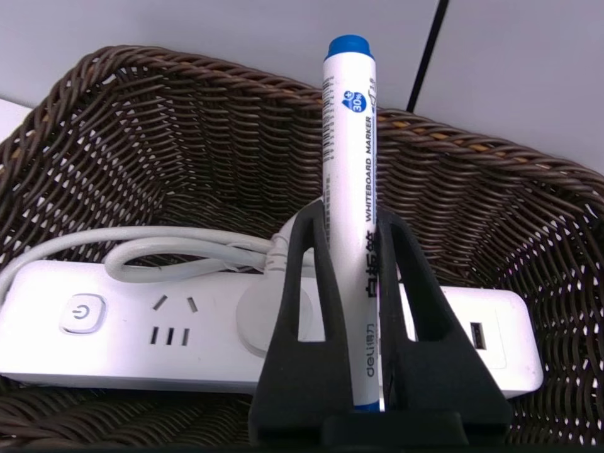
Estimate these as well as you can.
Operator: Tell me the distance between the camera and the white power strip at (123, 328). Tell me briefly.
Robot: About 0.172 m from the camera.
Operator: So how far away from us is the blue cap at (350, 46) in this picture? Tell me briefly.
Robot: I'd estimate 0.157 m.
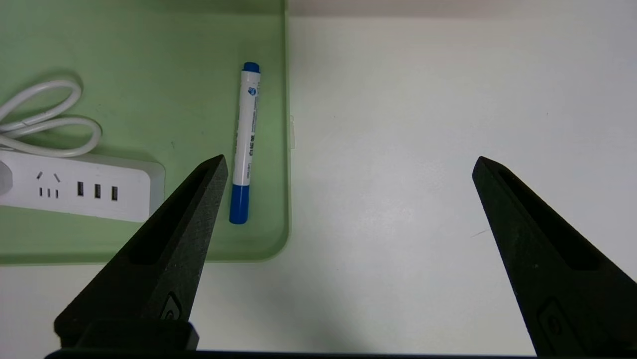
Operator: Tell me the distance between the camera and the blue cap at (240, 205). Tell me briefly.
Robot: About 0.300 m from the camera.
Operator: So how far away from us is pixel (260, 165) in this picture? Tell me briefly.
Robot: I'd estimate 0.307 m.
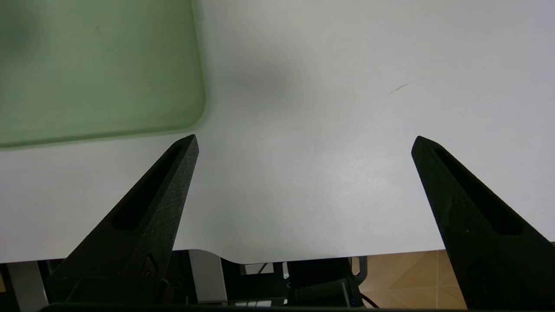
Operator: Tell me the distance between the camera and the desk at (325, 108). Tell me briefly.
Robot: About 0.299 m from the camera.
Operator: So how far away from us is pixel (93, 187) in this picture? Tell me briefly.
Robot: I'd estimate 0.328 m.
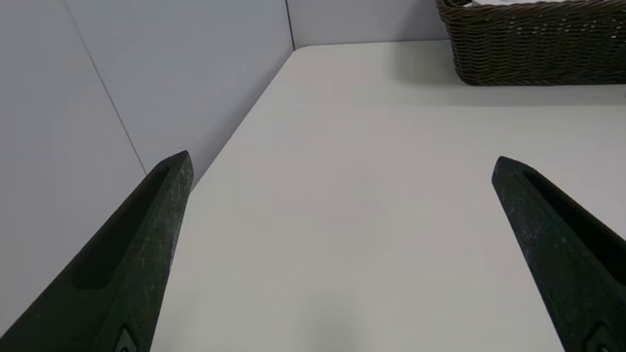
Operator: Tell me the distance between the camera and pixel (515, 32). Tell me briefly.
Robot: About 0.412 m from the camera.
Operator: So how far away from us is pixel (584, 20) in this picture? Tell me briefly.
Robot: I'd estimate 0.385 m.
